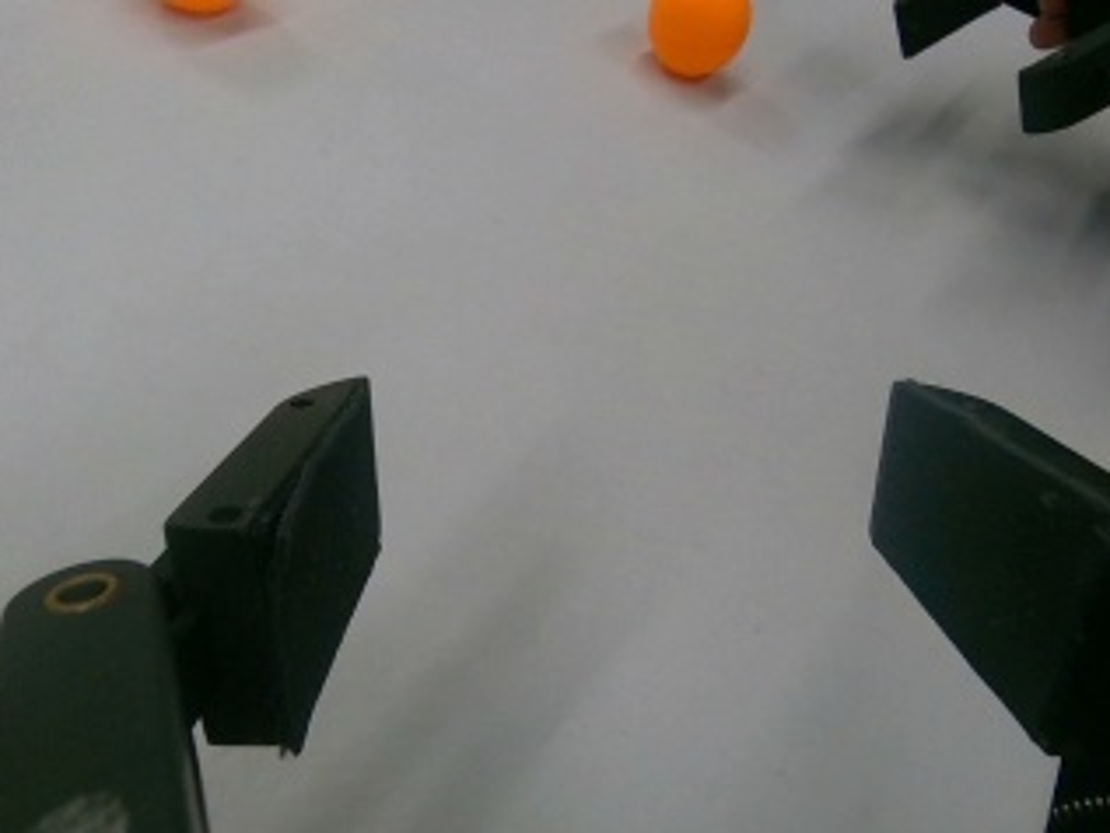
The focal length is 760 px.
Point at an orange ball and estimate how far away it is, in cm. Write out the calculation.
Position in the image: (695, 47)
Edges: (653, 40), (744, 40)
Size in pixels = 744 - 653 = 91 px
Actual size ~ 3.5 cm
Distance = focal length * actual size / size in pixels = 760 * 3.5 / 91 = 29.2 cm
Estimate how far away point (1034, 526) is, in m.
0.08
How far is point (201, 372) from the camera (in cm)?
18.0
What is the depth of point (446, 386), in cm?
19.2
